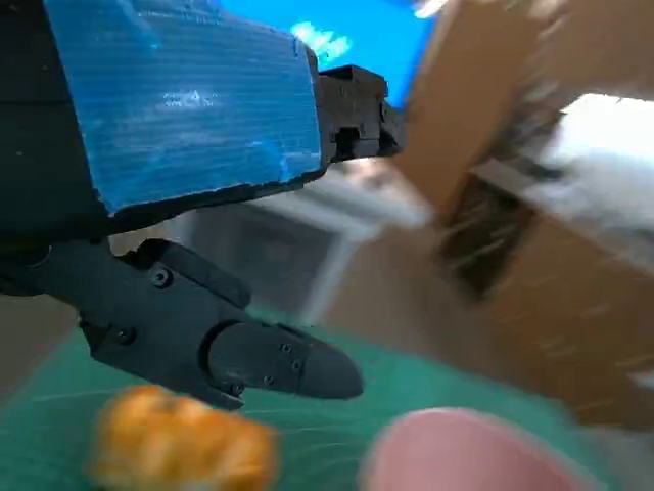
Need depth of point (305, 399) from the camera. Give it in metres. Just the number. 0.37
What's the range from the camera to point (434, 154), in metres? Just the number. 3.44
Along the viewing direction, how far away is point (632, 188), in metres? Just the number. 1.99
From this vantage point, how far off is point (40, 467), in metres? Just the number. 0.23
Would you say point (63, 387) sits under 0.6 m away from the camera? True or false? true
What's the distance to point (636, 222) from the camera position, in metres? Just the number. 1.90
How much distance lies between point (434, 154) and point (636, 222), point to point, in metres? Just the number. 1.77
distance from camera to point (480, 222), in metres? Just the number. 2.74
